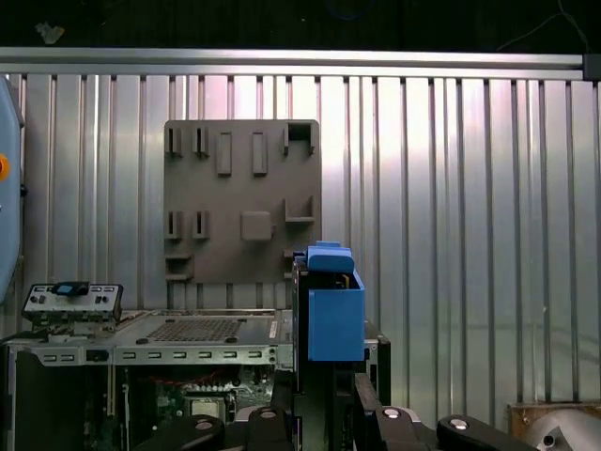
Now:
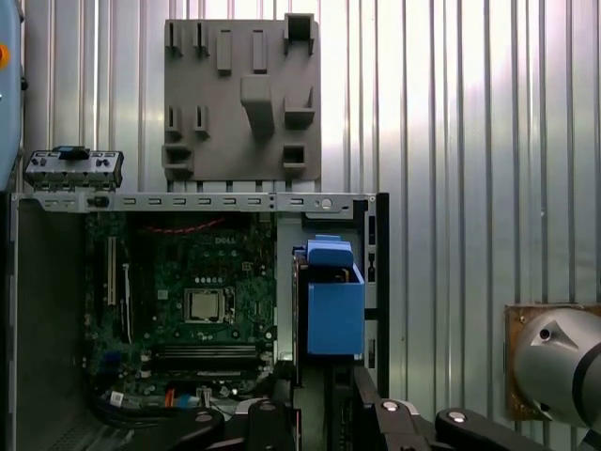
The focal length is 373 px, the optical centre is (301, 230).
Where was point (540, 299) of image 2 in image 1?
[543, 396]
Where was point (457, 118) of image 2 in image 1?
[458, 216]
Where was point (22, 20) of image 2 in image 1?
[22, 126]
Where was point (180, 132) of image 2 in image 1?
[180, 237]
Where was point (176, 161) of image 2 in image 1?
[175, 269]
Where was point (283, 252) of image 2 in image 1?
hidden
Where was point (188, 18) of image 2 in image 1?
[187, 118]
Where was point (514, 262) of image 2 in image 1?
[516, 360]
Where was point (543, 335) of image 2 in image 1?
[547, 442]
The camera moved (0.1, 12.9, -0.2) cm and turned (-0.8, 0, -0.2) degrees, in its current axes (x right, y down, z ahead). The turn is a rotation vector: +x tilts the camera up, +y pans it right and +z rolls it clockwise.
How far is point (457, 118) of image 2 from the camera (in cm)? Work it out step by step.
Match in image 1: (458, 216)
Lens distortion: small
Corrected for the turn = (458, 216) rotated by (0.8, 0, 0.2) degrees = (458, 211)
Disparity in y = 211 - 118 = 93 px
Pixels from centre = 211 - 230 = -19 px
Depth = (focal length · move down - pixels from centre · move ahead) / disparity = (373 · 12.9 - (-19) · (-0.2)) / 93 = (4811.7 - 3.8) / 93 = 4807.9 / 93 = 51.7 cm
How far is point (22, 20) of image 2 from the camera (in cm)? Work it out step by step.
Match in image 1: (22, 126)
Lens distortion: small
Corrected for the turn = (22, 126) rotated by (0.8, 0, 0.2) degrees = (21, 119)
Disparity in y = 119 - 20 = 99 px
Pixels from centre = 119 - 230 = -111 px
Depth = (focal length · move down - pixels from centre · move ahead) / disparity = (373 · 12.9 - (-111) · (-0.2)) / 99 = (4811.7 - 22.2) / 99 = 4789.5 / 99 = 48.4 cm
